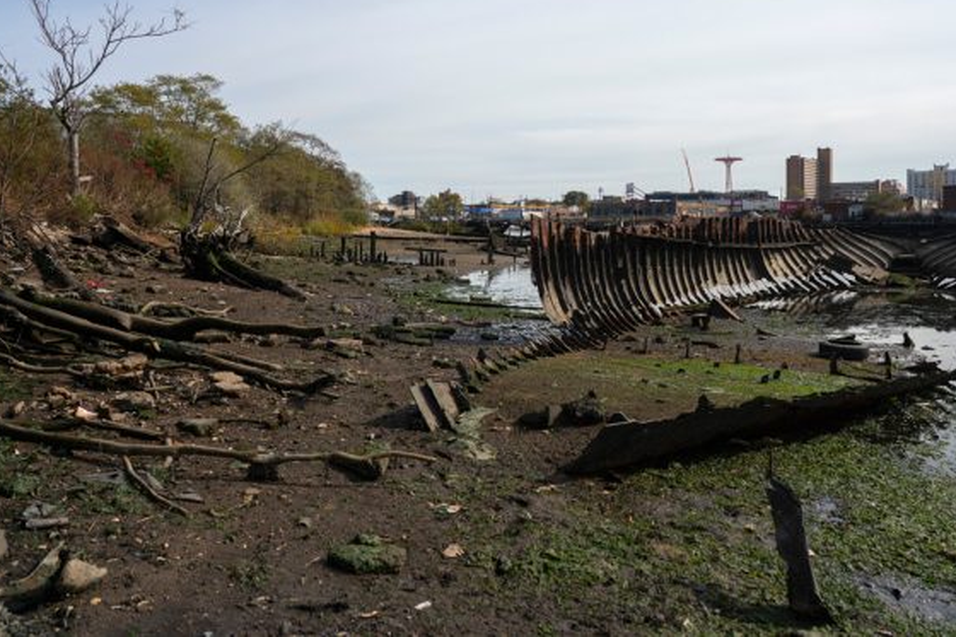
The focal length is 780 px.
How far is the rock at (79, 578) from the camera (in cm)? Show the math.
Opposite edges: (58, 576), (106, 576)
Actual size ≈ 25.5 cm
Size in the image = 106 - 58 = 48 px
Depth = focal length * actual size / size in the image = 780 * 25.5 / 48 = 414.4 cm
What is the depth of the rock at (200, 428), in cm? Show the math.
Opposite edges: (177, 426), (219, 426)
Actual size ≈ 35.8 cm
Size in the image = 219 - 177 = 42 px
Depth = focal length * actual size / size in the image = 780 * 35.8 / 42 = 664.9 cm
